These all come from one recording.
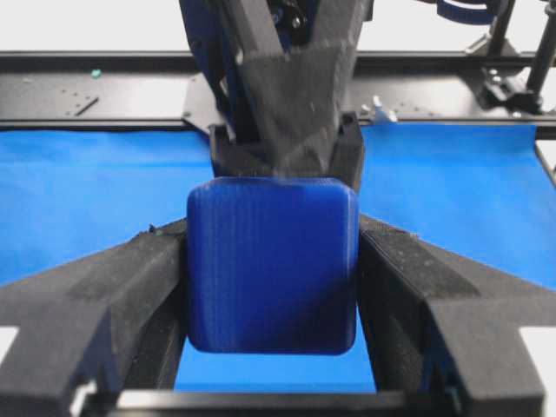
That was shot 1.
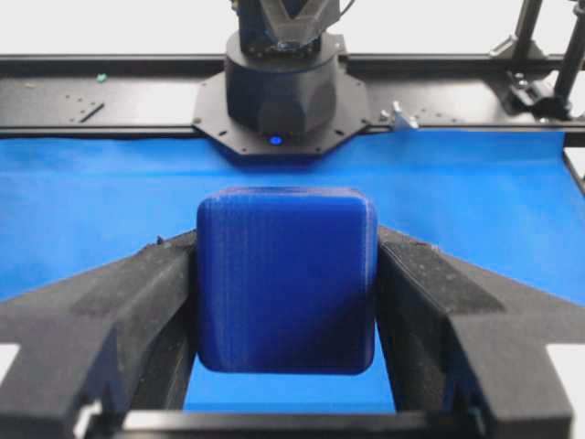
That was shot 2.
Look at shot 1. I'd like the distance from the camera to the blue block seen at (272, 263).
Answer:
About 15.1 centimeters
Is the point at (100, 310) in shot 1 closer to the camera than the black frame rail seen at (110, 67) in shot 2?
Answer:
Yes
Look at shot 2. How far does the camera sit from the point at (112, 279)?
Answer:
About 11.4 centimeters
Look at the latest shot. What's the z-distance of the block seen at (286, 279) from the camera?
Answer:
About 13.6 centimeters
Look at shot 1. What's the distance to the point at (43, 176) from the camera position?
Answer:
About 59.4 centimeters
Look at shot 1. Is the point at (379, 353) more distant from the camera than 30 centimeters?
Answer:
No
